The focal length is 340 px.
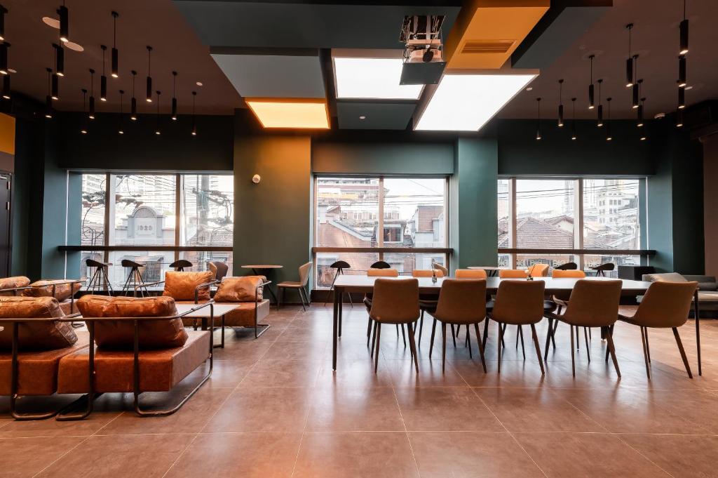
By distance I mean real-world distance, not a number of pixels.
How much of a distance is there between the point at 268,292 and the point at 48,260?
4.89 m

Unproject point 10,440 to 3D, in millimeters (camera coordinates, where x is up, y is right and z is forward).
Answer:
(-1298, -2250, 2164)

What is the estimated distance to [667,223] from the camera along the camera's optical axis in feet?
24.7

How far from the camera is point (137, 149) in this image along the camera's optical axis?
7719 millimetres

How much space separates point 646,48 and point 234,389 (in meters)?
7.09

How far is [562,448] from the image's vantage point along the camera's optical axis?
2.12 m

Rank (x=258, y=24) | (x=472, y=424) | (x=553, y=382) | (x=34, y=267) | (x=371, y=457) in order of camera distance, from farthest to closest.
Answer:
(x=34, y=267), (x=258, y=24), (x=553, y=382), (x=472, y=424), (x=371, y=457)

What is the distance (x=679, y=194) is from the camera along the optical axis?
7.36 metres

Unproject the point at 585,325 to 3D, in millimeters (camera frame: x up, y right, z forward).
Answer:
(-865, 2275, 3365)

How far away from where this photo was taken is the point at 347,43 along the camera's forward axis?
4.14 metres

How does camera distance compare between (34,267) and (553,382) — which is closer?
(553,382)

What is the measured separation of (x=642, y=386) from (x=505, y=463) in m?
2.08

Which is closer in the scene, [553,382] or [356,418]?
[356,418]

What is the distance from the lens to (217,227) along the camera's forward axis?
8188mm

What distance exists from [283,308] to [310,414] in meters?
4.60

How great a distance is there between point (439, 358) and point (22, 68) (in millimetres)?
8113

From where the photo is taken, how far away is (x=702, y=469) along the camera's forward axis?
6.34 feet

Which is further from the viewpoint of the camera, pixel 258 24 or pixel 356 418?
pixel 258 24

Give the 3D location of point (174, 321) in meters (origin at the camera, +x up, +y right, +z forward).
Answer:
(-0.65, -1.45, 2.64)

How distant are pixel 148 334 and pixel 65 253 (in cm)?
736

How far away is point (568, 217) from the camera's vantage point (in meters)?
8.27

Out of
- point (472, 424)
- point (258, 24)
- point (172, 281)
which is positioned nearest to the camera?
point (472, 424)

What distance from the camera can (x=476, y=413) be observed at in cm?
255
